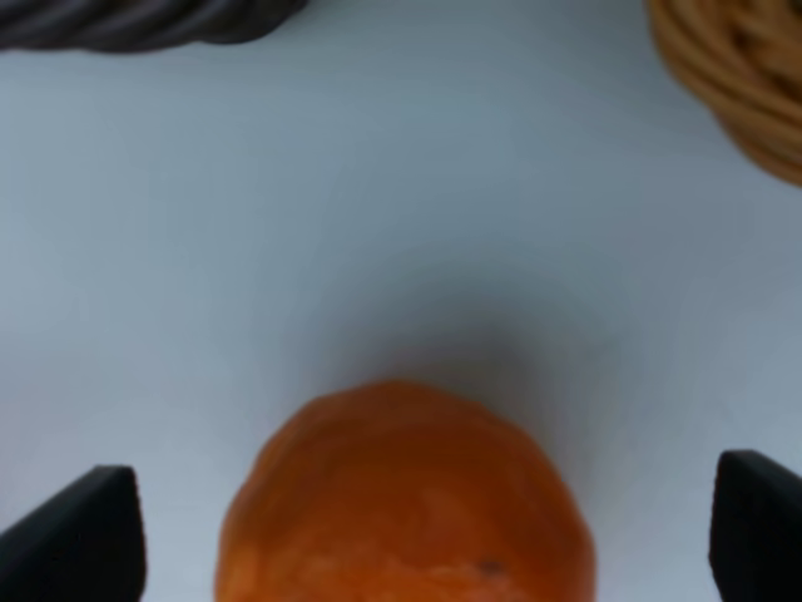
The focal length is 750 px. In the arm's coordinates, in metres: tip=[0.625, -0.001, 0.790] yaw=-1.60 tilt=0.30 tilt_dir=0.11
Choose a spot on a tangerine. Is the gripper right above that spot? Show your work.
Tangerine: pixel (406, 501)
Where the gripper would land: (428, 481)
Gap right in the image ≈ -0.004 m
Gap up in the image ≈ -0.003 m
Image right, in the arm's axes = (cos(yaw), sin(yaw)) = (cos(-1.60), sin(-1.60)) = (-0.029, -1.000)
Image up, in the arm's axes = (-sin(yaw), cos(yaw)) = (1.000, -0.029)
Move = gap right × image right + gap up × image up = -0.004 × (-0.029, -1.000) + (-0.003) × (1.000, -0.029) = (-0.003, 0.004) m
New position = tip + move = (0.625, -0.001) + (-0.003, 0.004) = (0.622, 0.003) m
Distance to move = √((-0.003)² + 0.004²) = 0.005 m
Lined up (within 0.02 m)? 0.005 < 0.02, so yes
